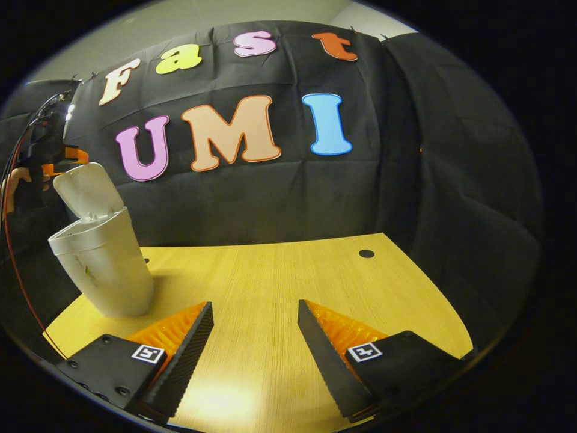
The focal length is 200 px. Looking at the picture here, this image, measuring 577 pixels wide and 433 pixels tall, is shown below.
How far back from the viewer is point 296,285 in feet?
1.568

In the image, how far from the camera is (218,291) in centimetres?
45.3

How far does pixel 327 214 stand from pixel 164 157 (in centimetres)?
69.6

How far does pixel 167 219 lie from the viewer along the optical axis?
28.87 inches

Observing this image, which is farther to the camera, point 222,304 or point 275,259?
point 275,259

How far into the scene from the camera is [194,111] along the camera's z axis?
1.993 ft

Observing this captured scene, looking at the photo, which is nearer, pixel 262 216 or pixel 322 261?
pixel 322 261

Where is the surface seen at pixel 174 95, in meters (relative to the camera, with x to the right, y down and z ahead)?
(-0.432, -0.600, 0.573)

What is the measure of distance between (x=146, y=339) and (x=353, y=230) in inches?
30.98

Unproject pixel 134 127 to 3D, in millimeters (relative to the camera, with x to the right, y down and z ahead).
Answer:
(-634, -475, 582)

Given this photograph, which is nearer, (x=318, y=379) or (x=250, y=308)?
(x=318, y=379)

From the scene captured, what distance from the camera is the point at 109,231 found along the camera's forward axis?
27.2cm

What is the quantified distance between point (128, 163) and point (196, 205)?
41.1cm

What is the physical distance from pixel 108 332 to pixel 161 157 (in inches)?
28.97

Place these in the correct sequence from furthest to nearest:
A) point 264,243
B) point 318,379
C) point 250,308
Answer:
point 264,243 > point 250,308 > point 318,379

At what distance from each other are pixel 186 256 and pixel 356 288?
23.66 inches

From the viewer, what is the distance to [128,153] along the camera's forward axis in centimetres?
61.6

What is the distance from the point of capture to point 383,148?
0.680 meters

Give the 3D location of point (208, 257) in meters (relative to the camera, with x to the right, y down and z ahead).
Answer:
(-0.280, 0.163, 0.648)

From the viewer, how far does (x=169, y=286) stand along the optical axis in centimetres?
46.7

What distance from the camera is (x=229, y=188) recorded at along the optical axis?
71.0 cm

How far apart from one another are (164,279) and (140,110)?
82.4cm

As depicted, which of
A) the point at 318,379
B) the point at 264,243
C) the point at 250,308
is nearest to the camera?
the point at 318,379
